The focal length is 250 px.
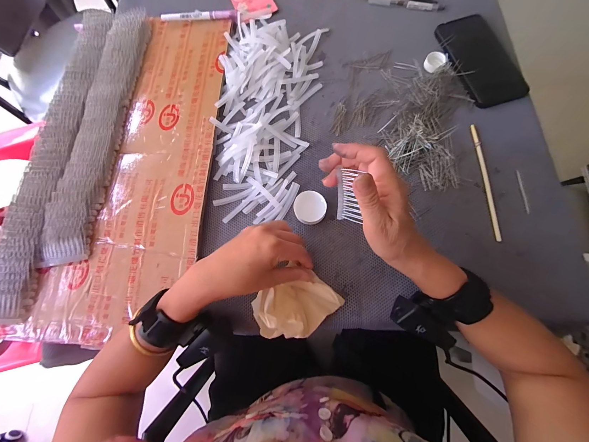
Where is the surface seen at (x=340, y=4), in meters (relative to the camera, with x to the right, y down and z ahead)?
(0.083, -0.390, 0.457)

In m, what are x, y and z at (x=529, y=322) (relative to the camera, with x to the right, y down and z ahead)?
(0.230, 0.099, 0.248)

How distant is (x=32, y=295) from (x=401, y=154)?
0.542m

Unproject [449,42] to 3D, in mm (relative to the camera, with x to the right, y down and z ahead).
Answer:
(246, -284, 404)

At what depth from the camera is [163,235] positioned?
1.151 feet

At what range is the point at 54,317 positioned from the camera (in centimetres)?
33.4

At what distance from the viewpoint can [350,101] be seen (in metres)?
0.397

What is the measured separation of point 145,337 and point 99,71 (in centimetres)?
44.5

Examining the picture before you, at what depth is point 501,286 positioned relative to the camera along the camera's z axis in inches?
12.65

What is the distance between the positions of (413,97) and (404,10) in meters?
0.178

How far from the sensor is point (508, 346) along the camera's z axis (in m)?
0.253

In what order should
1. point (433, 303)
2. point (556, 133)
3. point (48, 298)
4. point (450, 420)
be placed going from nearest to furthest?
point (433, 303) → point (48, 298) → point (450, 420) → point (556, 133)

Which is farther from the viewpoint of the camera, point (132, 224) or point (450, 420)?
point (450, 420)

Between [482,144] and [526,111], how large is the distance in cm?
8.0

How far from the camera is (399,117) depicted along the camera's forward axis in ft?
1.174

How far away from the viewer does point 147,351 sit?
0.867 ft

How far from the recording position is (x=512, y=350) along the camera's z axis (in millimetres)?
250

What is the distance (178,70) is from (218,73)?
73mm

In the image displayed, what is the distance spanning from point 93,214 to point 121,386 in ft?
0.757

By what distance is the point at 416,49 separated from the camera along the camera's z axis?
1.361 ft

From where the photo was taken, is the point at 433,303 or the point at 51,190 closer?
the point at 433,303

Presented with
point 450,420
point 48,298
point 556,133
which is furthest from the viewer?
point 556,133

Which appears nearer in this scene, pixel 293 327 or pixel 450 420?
pixel 293 327
